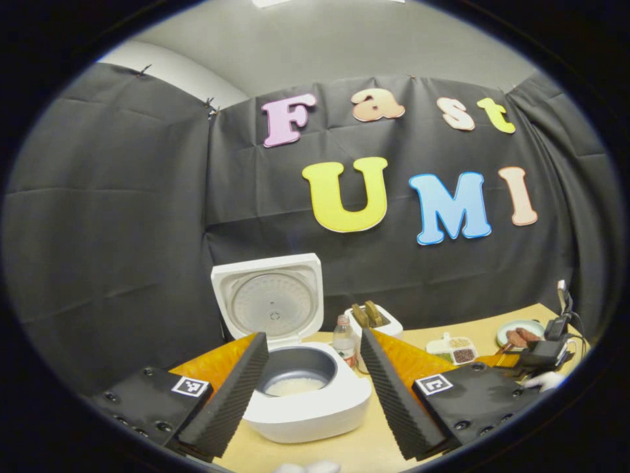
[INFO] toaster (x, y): x=375, y=321
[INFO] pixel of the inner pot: x=296, y=370
